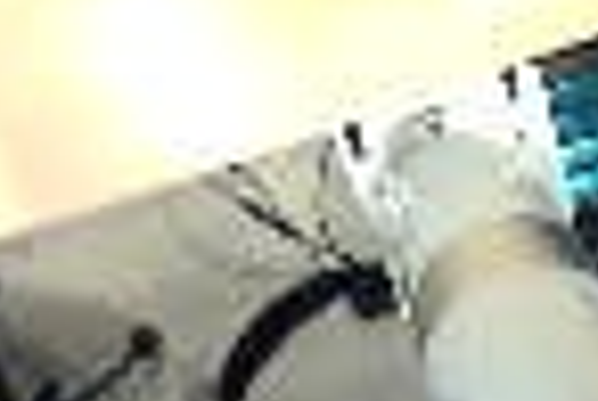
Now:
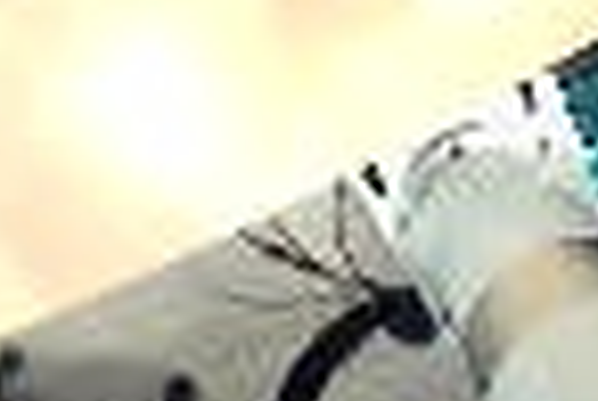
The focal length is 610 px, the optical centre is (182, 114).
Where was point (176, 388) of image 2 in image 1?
[139, 338]
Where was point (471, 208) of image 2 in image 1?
[441, 181]
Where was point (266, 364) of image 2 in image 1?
[229, 321]
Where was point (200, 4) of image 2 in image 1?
out of view
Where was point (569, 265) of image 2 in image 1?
[523, 240]
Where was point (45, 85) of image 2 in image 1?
[61, 7]
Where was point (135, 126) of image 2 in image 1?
[139, 58]
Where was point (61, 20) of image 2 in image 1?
out of view
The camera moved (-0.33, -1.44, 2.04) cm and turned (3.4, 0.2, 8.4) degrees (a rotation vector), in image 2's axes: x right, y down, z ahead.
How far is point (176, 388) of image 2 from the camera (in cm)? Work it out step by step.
Match in image 1: (139, 338)
Lens distortion: too large to triangulate
Estimated depth ≈ 131.2 cm
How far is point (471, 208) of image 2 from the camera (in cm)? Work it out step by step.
Match in image 1: (441, 181)
Lens distortion: too large to triangulate
Estimated depth ≈ 30.5 cm
